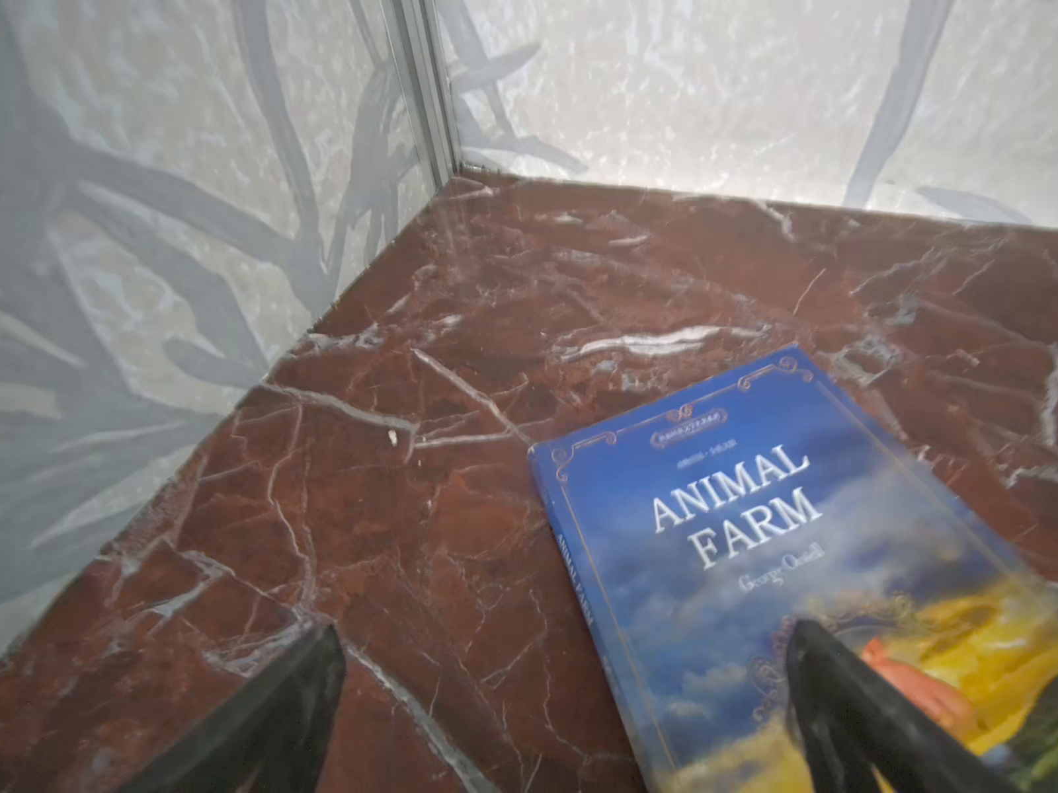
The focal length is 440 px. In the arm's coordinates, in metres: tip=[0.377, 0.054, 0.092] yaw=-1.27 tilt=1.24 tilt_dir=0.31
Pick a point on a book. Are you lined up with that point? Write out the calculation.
Book: at (704, 535)
Spot straight below the gripper: (569, 724)
Offset right in the image ≈ 0.055 m
Offset up in the image ≈ 0.056 m
Image right, in the arm's axes = (cos(yaw), sin(yaw)) = (cos(-1.27), sin(-1.27)) = (0.296, -0.955)
Image up, in the arm's axes = (-sin(yaw), cos(yaw)) = (0.955, 0.296)
Move = offset right · image right + offset up · image up = 0.055 · (0.296, -0.955) + 0.056 · (0.955, 0.296) = (0.070, -0.036) m
New position = tip + move = (0.377, 0.054) + (0.070, -0.036) = (0.447, 0.018) m
Length of the move = √(0.070² + (-0.036)²) = 0.079 m
Lined up (within 0.02 m)? 0.079 ≥ 0.02, so no
